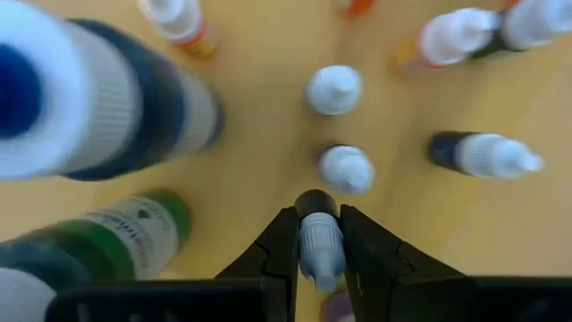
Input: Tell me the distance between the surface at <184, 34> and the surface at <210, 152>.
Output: The straight-line distance between the surface at <184, 34> and the surface at <210, 152> is 55 mm.
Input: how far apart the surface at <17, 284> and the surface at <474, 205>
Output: The estimated distance from the surface at <474, 205> to the surface at <17, 284> is 184 mm.
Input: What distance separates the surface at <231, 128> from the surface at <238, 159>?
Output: distance from the surface at <231, 128> to the surface at <238, 159> is roughly 16 mm
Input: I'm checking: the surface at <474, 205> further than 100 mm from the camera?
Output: Yes
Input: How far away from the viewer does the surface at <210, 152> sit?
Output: Looking through the camera, the surface at <210, 152> is about 144 mm away.
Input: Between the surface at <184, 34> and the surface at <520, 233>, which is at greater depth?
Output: Of the surface at <184, 34> and the surface at <520, 233>, the more remote from the camera is the surface at <520, 233>.
